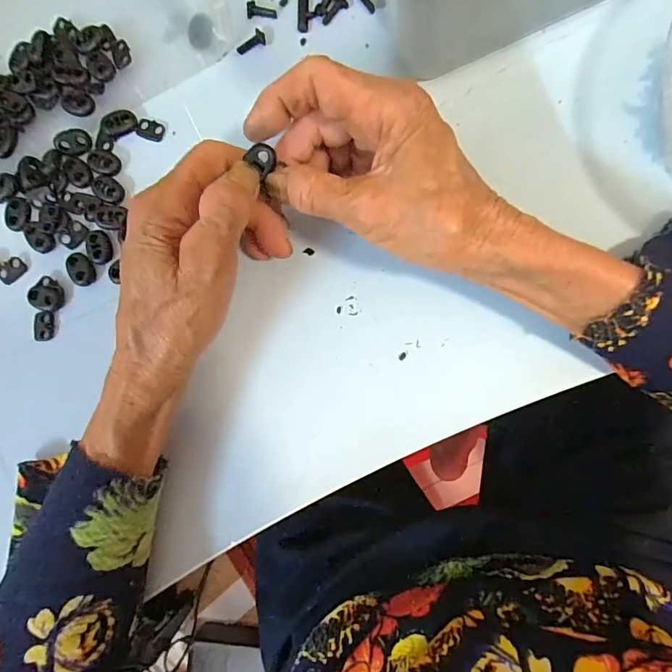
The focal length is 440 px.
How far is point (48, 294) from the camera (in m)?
0.276
